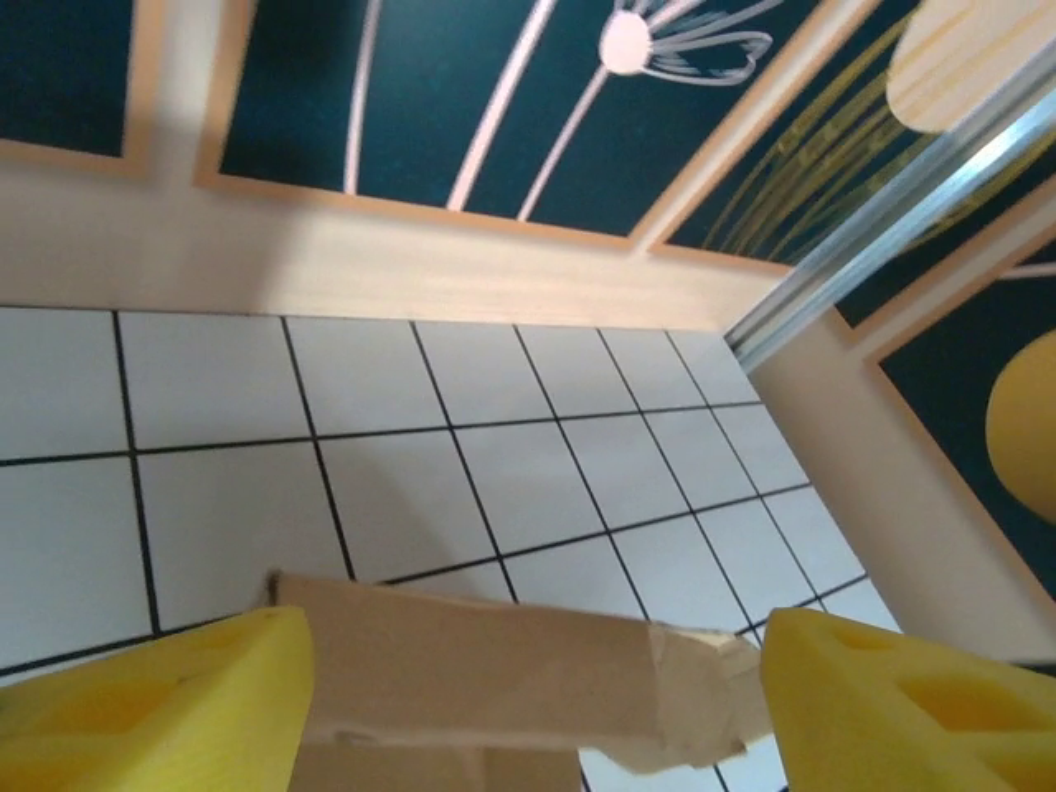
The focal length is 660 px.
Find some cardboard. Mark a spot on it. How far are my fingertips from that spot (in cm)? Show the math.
Where the fingertips would meet: pixel (534, 637), depth ~ 9.4 cm
Cardboard: pixel (416, 669), depth ~ 20.5 cm
Forward = object depth - fingertip depth = 20.5 - 9.4 = 11.1 cm
Right of the fingertips ~ -3.6 cm
Down from the fingertips ~ 5.1 cm
Total distance = sqrt(forward**2 + right**2 + down**2) = sqrt(11.1**2 + (-3.6)**2 + 5.1**2) = 12.7 cm
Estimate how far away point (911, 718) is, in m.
0.062
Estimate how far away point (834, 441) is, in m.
0.689
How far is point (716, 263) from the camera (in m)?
0.615
